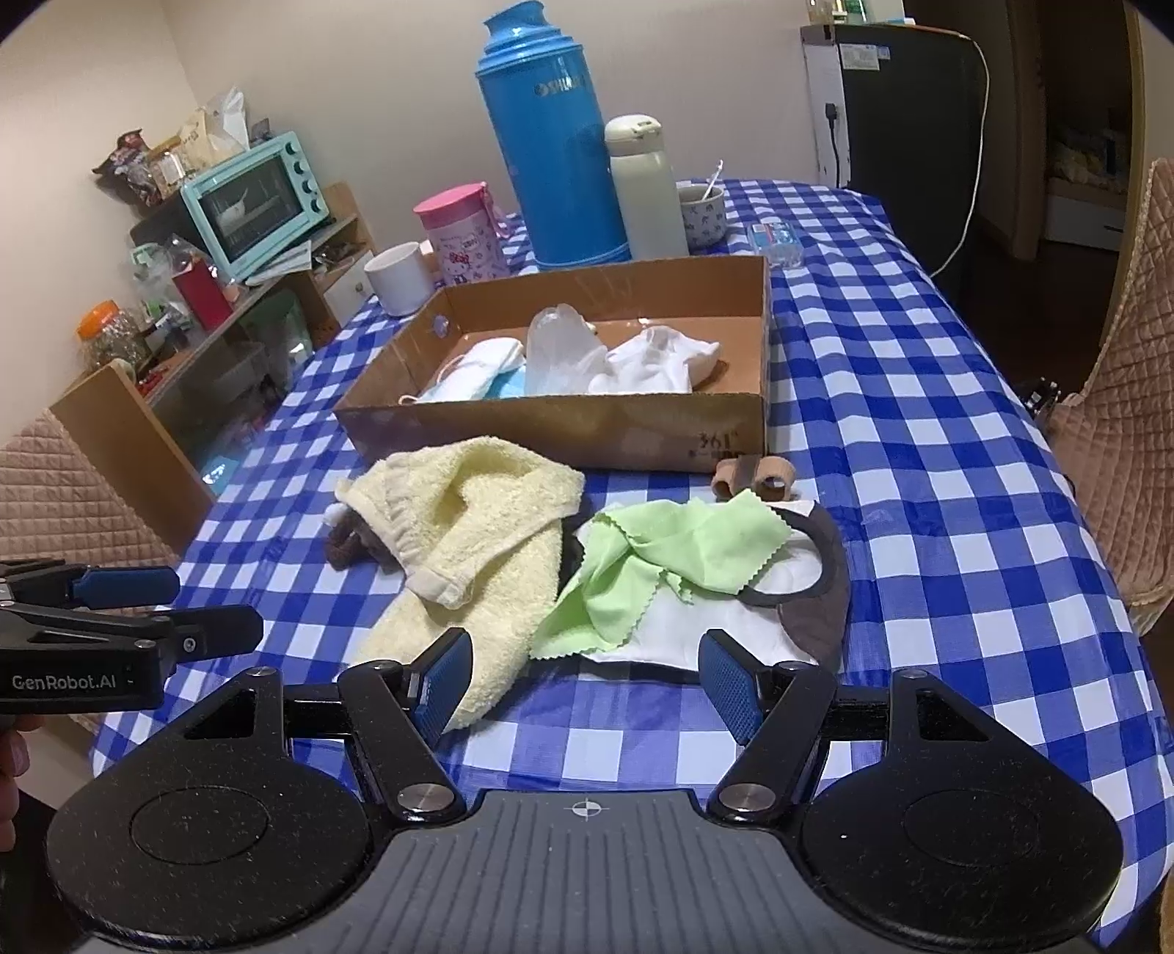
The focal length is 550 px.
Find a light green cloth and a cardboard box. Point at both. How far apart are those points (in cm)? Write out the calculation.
Light green cloth: pixel (690, 544), depth ≈ 29.5 cm
Cardboard box: pixel (715, 296), depth ≈ 47.1 cm
Difference in the image plane ≈ 22.5 cm
Depth difference = 47.1 − 29.5 = 17.6 cm
Straight-line distance = √(difference in the image plane² + depth difference²) = √(22.5² + 17.6²) = 28.6 cm
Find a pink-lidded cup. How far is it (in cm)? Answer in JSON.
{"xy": [462, 223], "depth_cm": 59.5}
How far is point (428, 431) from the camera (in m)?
0.40
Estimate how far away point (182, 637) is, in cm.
14.1
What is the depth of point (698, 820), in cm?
5.3
